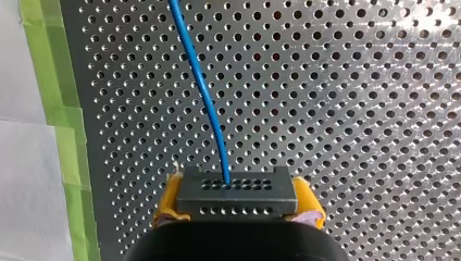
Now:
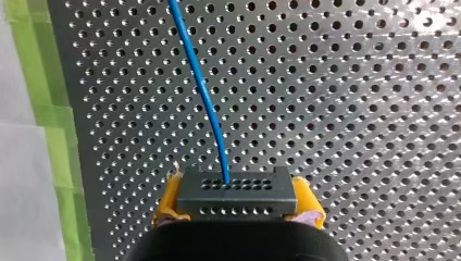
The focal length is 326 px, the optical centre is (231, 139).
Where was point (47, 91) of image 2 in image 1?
[58, 92]
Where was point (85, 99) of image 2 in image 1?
[95, 100]
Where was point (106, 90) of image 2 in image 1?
[115, 92]
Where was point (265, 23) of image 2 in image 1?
[270, 32]
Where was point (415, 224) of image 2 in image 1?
[407, 223]
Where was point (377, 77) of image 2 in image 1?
[375, 85]
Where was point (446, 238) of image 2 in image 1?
[435, 237]
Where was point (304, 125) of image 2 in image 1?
[305, 129]
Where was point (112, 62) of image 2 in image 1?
[122, 66]
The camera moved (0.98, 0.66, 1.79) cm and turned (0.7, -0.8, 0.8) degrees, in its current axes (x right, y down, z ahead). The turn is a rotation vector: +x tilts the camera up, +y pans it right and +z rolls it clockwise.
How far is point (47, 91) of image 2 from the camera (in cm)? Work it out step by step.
In image 1: (58, 92)
Lens distortion: small
Corrected for the turn = (58, 92) rotated by (-0.7, 0.8, -0.8) degrees = (63, 99)
Disparity in x = 63 − 47 = 16 px
Pixels from centre = 63 − 231 = -168 px
Depth = (focal length × move right − pixels from centre × move ahead) / disparity = (326 × 0.98 − (-168) × 1.79) / 16 = (319.48 − (-300.72)) / 16 = 620.2 / 16 = 38.8 cm
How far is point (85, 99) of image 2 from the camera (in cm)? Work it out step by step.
In image 1: (95, 100)
Lens distortion: small
Corrected for the turn = (95, 100) rotated by (-0.7, 0.8, -0.8) degrees = (100, 106)
Disparity in x = 100 − 85 = 15 px
Pixels from centre = 100 − 231 = -131 px
Depth = (focal length × move right − pixels from centre × move ahead) / disparity = (326 × 0.98 − (-131) × 1.79) / 15 = (319.48 − (-234.49)) / 15 = 553.97 / 15 = 36.9 cm
